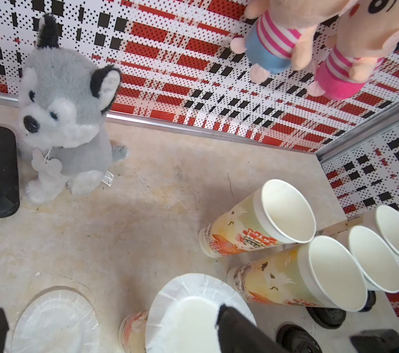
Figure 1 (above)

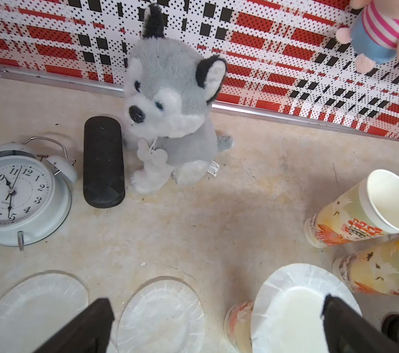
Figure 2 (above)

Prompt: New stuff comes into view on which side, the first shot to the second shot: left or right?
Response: left

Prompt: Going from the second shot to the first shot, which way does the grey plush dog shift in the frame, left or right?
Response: left

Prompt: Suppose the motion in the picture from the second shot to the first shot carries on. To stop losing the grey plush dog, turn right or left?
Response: left

